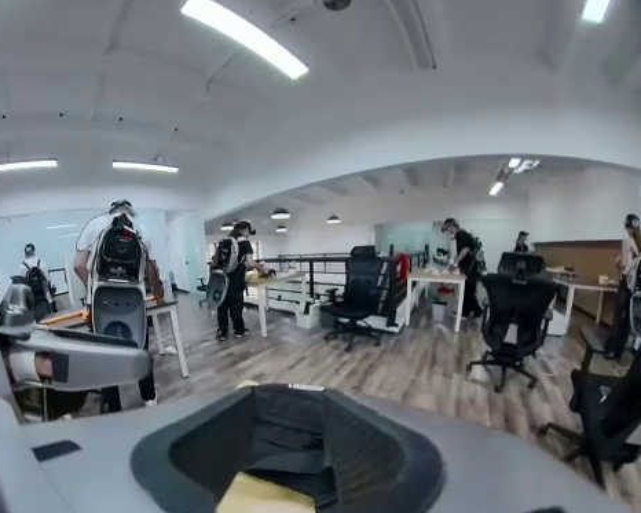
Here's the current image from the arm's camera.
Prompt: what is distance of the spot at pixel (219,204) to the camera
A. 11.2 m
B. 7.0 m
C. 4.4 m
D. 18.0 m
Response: C

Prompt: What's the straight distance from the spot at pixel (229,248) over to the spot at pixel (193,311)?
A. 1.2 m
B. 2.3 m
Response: B

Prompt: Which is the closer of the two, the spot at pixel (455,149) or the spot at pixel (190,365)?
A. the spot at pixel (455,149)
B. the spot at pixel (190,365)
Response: B

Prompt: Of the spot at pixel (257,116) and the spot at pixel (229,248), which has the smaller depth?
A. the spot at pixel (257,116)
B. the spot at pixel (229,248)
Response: B

